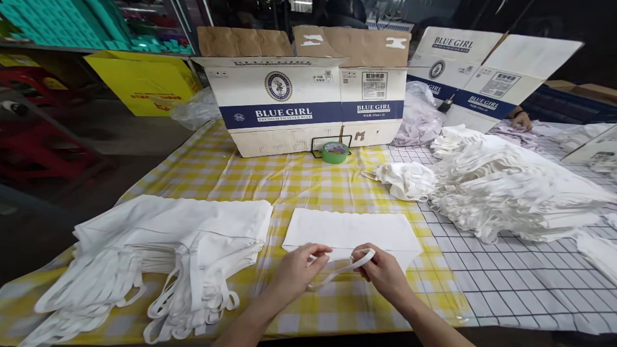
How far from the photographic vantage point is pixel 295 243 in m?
0.412

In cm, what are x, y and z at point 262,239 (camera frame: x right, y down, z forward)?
(-9.3, 18.3, 38.7)

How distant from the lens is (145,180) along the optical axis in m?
0.576

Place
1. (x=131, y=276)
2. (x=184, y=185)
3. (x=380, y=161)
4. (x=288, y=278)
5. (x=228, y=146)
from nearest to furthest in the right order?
1. (x=288, y=278)
2. (x=131, y=276)
3. (x=184, y=185)
4. (x=380, y=161)
5. (x=228, y=146)

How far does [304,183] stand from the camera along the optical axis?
0.581m

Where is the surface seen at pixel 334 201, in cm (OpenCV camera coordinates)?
(7.5, 10.8, 52.1)

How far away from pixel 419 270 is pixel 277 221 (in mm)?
352

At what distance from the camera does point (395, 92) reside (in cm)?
62.2

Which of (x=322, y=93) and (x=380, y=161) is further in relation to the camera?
(x=380, y=161)

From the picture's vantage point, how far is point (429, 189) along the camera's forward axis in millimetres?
484

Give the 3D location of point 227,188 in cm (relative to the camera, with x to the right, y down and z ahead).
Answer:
(-23.4, 5.9, 56.6)

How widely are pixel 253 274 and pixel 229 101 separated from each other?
579 mm

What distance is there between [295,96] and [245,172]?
0.349 meters

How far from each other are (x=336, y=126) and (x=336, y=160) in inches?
6.09

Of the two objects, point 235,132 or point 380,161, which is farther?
point 380,161

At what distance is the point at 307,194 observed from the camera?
1.774 feet

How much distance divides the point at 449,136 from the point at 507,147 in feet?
1.249

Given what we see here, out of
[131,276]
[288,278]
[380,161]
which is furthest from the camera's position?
[380,161]

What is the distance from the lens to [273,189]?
558 mm

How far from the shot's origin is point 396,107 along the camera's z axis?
25.32 inches

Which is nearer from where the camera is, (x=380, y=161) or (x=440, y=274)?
(x=440, y=274)

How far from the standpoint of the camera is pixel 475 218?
39.9 centimetres

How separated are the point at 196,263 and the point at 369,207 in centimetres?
40.6
